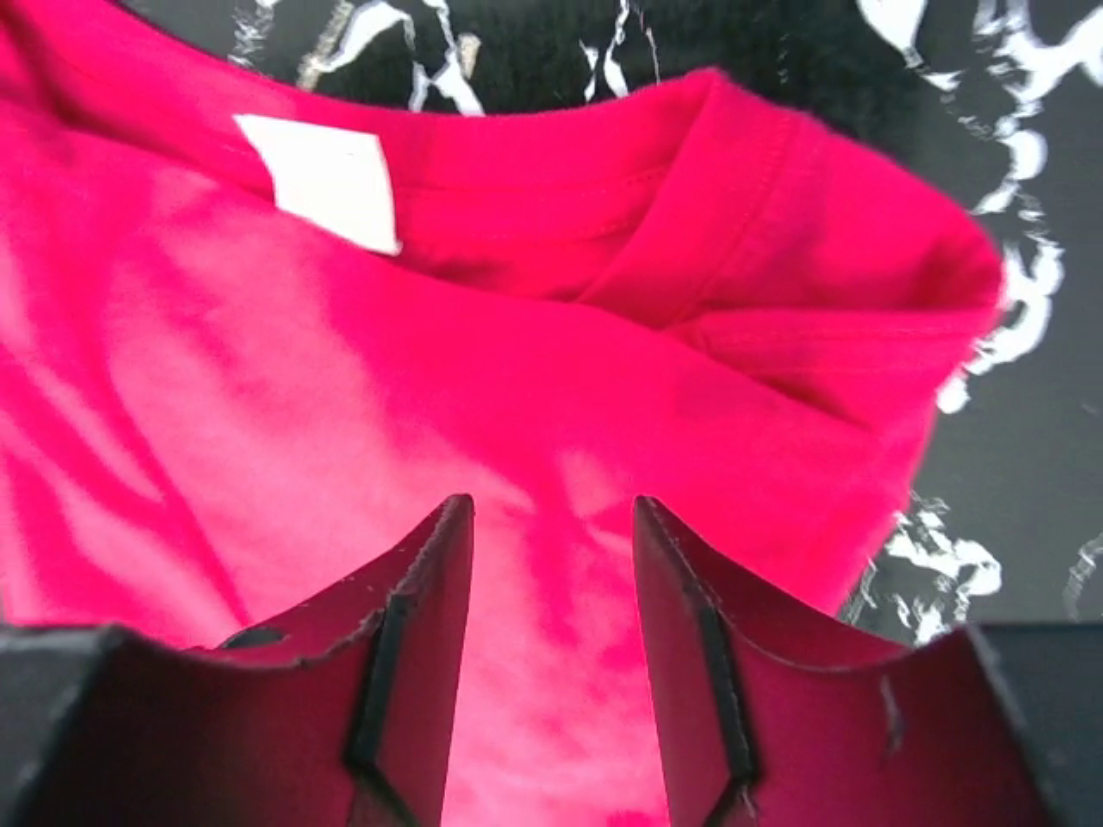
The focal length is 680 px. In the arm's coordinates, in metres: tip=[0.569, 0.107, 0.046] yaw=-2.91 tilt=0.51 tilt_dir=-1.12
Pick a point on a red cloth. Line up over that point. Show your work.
Red cloth: at (676, 293)
Spot straight below the gripper: (562, 464)
Offset right in the image: about 0.026 m
Offset up in the image: about 0.043 m
Image right, in the arm's axes = (cos(yaw), sin(yaw)) = (cos(-2.91), sin(-2.91)) = (-0.973, -0.230)
Image up, in the arm's axes = (-sin(yaw), cos(yaw)) = (0.230, -0.973)
Move = offset right * image right + offset up * image up = 0.026 * (-0.973, -0.230) + 0.043 * (0.230, -0.973) = (-0.015, -0.048) m
Goal = tip + move = (0.569, 0.107) + (-0.015, -0.048) = (0.554, 0.059) m
Length of the move = sqrt((-0.015)^2 + (-0.048)^2) = 0.050 m
Lined up to begin with (within 0.02 m)? 0.050 >= 0.02, so no
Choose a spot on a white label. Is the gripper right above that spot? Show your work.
White label: at (331, 180)
Spot straight below the gripper: (562, 464)
Offset right in the image: about -0.052 m
Offset up in the image: about 0.068 m
Image right, in the arm's axes = (cos(yaw), sin(yaw)) = (cos(-2.91), sin(-2.91)) = (-0.973, -0.230)
Image up, in the arm's axes = (-sin(yaw), cos(yaw)) = (0.230, -0.973)
Move = offset right * image right + offset up * image up = -0.052 * (-0.973, -0.230) + 0.068 * (0.230, -0.973) = (0.066, -0.054) m
Goal = tip + move = (0.569, 0.107) + (0.066, -0.054) = (0.635, 0.053) m
Length of the move = sqrt(0.066^2 + (-0.054)^2) = 0.085 m
Lined up (within 0.02 m)? 0.085 >= 0.02, so no
